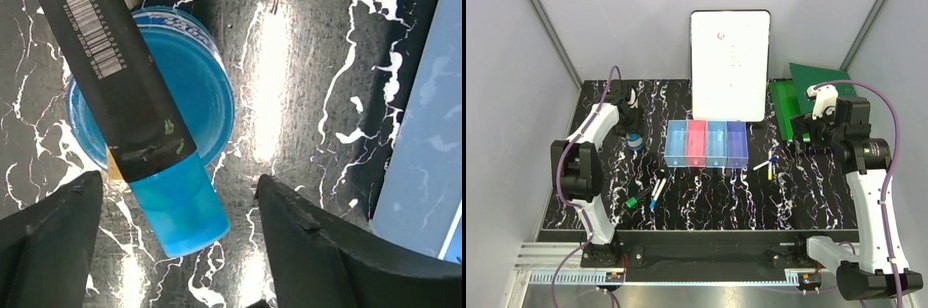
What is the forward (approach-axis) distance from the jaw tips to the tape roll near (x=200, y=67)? That'd be 1.2 inches.
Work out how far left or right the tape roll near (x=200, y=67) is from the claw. I'd say 0.3 inches to the right.
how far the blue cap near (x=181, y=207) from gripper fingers 0.5 inches away.
